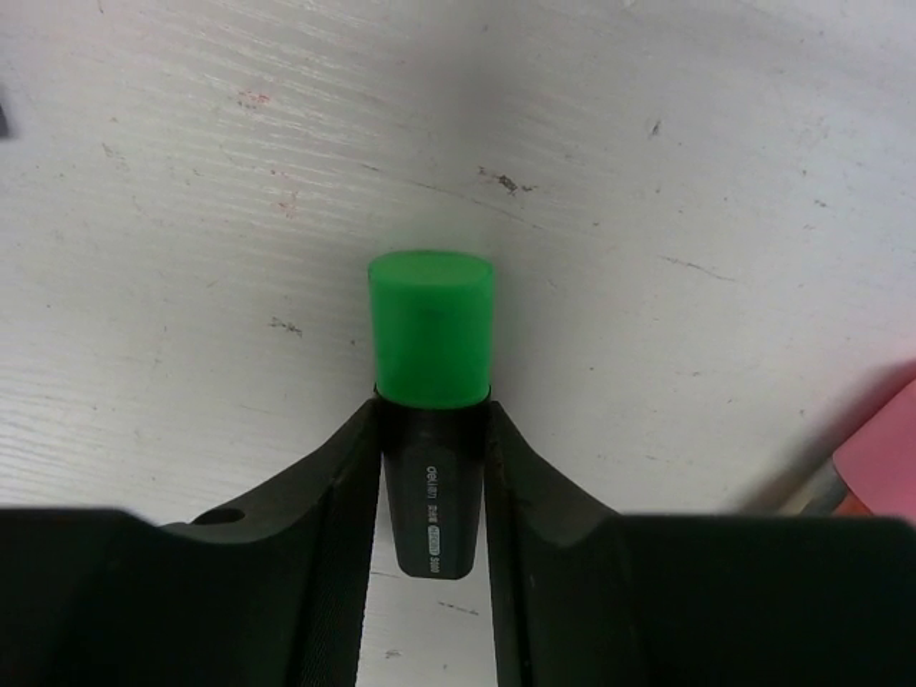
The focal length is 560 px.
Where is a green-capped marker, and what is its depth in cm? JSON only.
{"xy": [431, 294], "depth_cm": 11.4}
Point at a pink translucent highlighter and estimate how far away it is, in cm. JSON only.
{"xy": [876, 464], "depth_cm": 13.2}
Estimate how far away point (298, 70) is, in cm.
10.3
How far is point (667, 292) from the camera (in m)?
0.129
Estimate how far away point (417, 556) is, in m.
0.155
